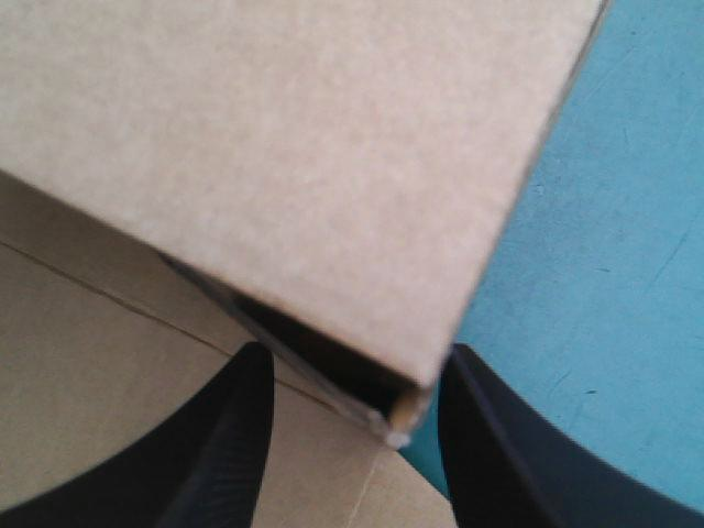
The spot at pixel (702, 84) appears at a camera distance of 26.8 centimeters.
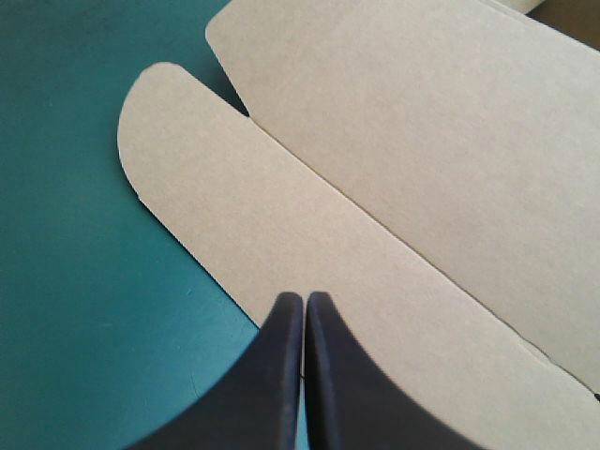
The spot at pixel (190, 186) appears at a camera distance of 32.5 centimeters.
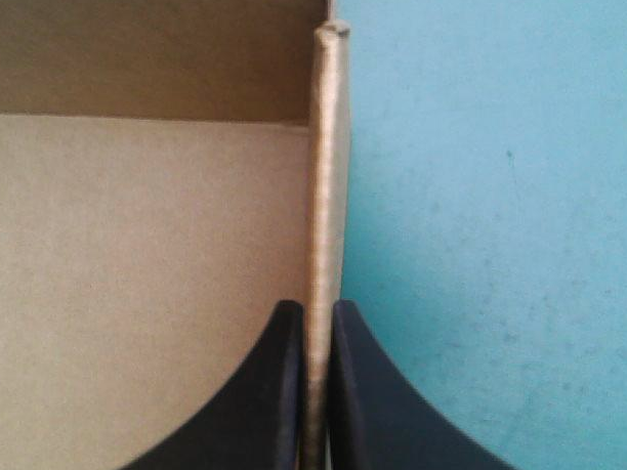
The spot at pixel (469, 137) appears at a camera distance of 18.1 centimeters.
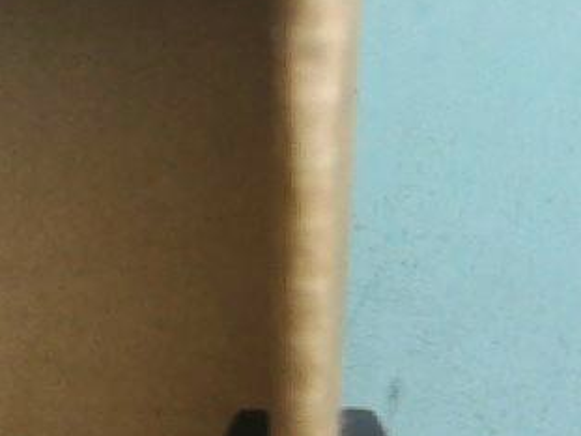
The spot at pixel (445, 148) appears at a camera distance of 44.4 centimeters.
